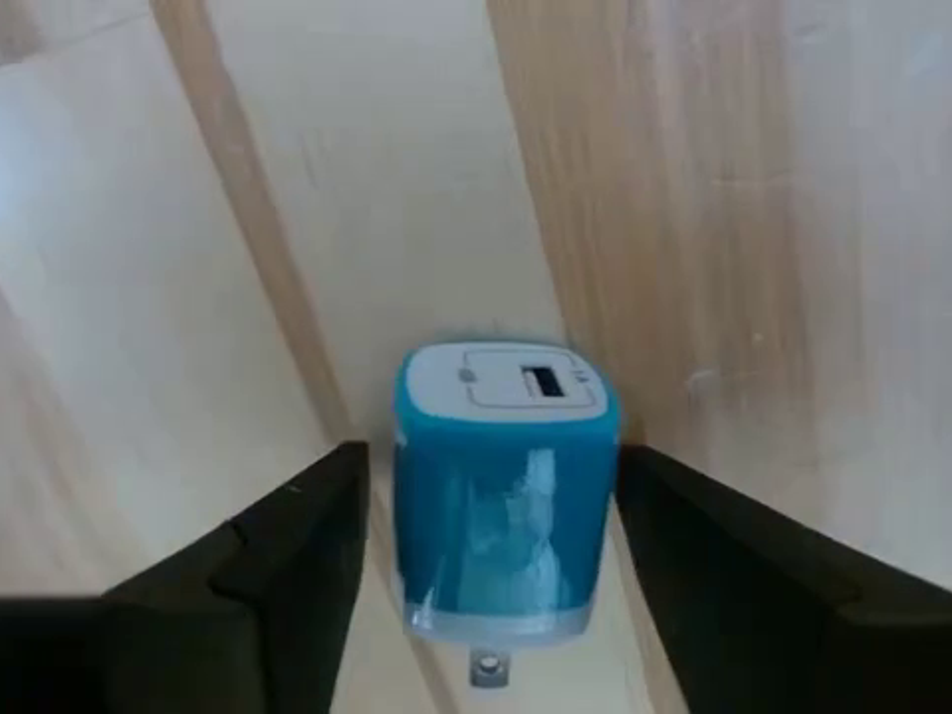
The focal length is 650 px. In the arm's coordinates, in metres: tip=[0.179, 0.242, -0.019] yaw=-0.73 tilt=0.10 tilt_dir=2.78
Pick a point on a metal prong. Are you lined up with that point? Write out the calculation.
Metal prong: pixel (484, 667)
Going straight down, the gripper lands at: (498, 472)
Error right in the picture ≈ 0.000 m
Error up in the picture ≈ -0.013 m
Picture right, in the arm's axes = (cos(yaw), sin(yaw)) = (cos(-0.73), sin(-0.73)) = (0.745, -0.667)
Picture up, in the arm's axes = (-sin(yaw), cos(yaw)) = (0.667, 0.745)
Move = error right × picture right + error up × picture up = 0.000 × (0.745, -0.667) + (-0.013) × (0.667, 0.745) = (-0.009, -0.010) m
New position = tip + move = (0.179, 0.242) + (-0.009, -0.010) = (0.170, 0.232) m
Length of the move = √((-0.009)² + (-0.010)²) = 0.013 m
Lined up (within 0.02 m)? 0.013 < 0.02, so yes
